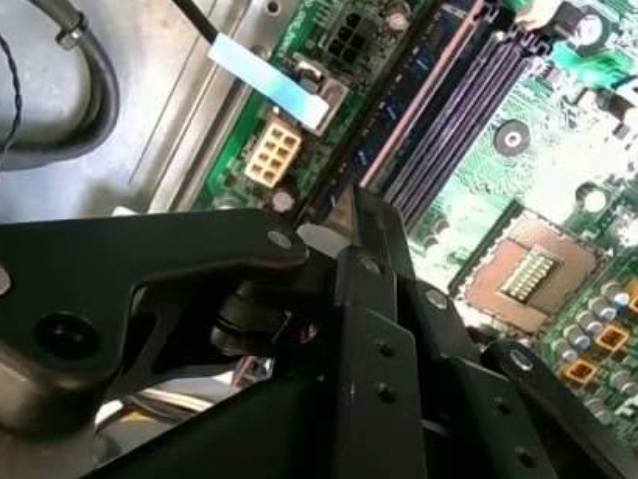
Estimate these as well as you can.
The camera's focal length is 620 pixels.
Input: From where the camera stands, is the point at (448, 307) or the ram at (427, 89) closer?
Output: point at (448, 307)
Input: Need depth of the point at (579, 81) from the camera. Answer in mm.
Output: 192
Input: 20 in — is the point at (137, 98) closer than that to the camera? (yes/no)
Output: yes
